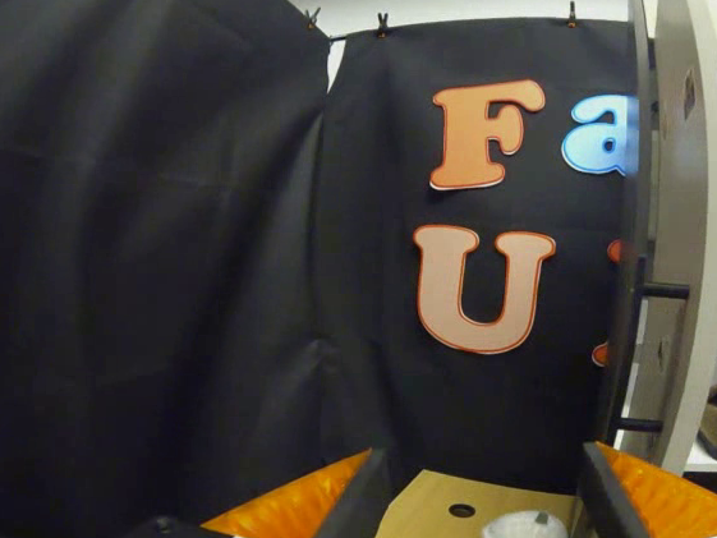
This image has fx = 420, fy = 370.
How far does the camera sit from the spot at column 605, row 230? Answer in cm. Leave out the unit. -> 69.2
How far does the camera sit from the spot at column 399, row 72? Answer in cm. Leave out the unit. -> 99.0
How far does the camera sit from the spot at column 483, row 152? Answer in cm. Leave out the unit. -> 84.6
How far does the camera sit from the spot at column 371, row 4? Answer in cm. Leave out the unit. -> 114.0
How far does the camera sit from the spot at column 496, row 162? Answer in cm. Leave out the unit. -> 82.9
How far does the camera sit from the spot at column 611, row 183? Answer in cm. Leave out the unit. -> 68.6
